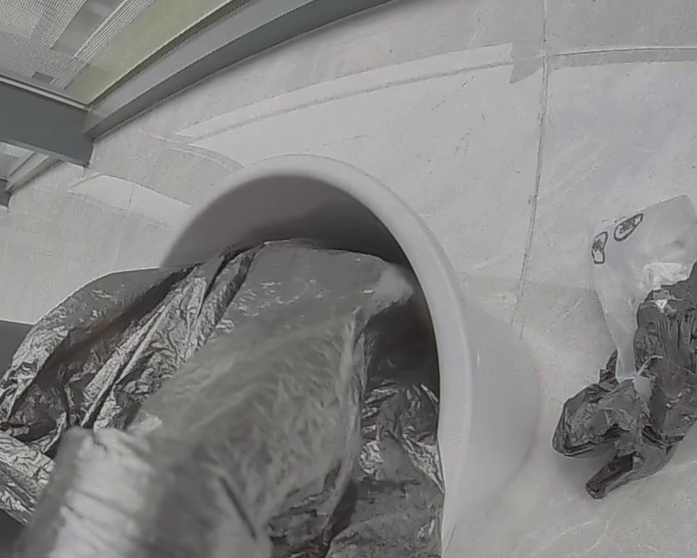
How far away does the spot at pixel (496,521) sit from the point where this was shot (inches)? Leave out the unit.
12.9
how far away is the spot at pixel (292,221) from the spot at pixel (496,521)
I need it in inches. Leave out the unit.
11.4
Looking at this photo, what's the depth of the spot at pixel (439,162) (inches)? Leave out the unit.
17.2
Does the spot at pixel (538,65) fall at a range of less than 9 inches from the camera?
No
